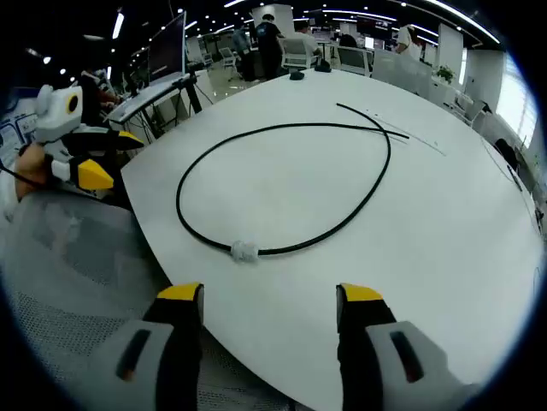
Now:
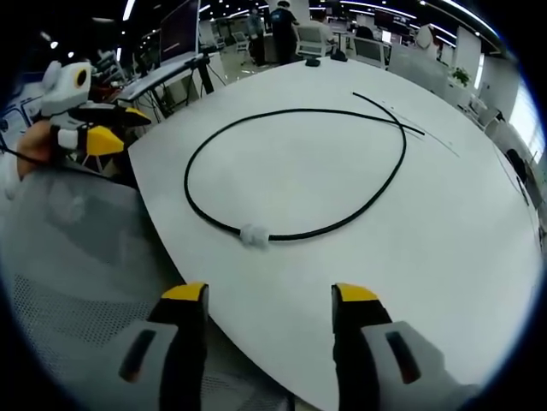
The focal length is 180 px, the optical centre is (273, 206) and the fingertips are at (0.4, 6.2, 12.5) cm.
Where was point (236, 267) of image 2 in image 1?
[229, 282]
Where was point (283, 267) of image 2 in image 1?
[275, 280]
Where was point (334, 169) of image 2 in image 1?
[320, 182]
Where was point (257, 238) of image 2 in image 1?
[246, 253]
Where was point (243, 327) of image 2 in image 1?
[241, 339]
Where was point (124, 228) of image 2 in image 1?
[119, 249]
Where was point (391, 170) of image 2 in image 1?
[377, 176]
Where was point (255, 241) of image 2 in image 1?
[244, 256]
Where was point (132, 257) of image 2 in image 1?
[128, 277]
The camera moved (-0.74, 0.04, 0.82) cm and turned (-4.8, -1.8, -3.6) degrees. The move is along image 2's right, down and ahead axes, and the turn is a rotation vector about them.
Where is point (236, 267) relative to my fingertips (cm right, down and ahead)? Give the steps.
Same point in image 1: (229, 282)
Lens distortion: small
Corrected for the turn = (229, 282) rotated by (4.8, 1.8, 3.6) degrees = (232, 262)
Shift in y = 262 - 267 = -5 px, too small to triangulate
Depth by eye ≈ 19.5 cm
Right of the camera ≈ -4.2 cm
Down from the camera ≈ 7.0 cm
From the fingertips = (right, down, depth) - fingertips = (-4.2, 7.0, 19.5) - (0.4, 6.2, 12.5) = (-4.6, 0.8, 7.0) cm
Between the fingers? no
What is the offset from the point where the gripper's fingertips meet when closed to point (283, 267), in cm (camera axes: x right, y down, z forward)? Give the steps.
Same point in image 1: (275, 280)
Lens distortion: small
Corrected for the turn = (275, 280) rotated by (4.8, 1.8, 3.6) degrees = (276, 263)
Shift in x = 276 - 283 = -7 px, too small to triangulate
Depth by eye ≈ 19.0 cm
Right of the camera ≈ 1.1 cm
Down from the camera ≈ 6.7 cm
From the fingertips = (right, down, depth) - fingertips = (1.1, 6.7, 19.0) - (0.4, 6.2, 12.5) = (0.7, 0.5, 6.5) cm
Between the fingers? no
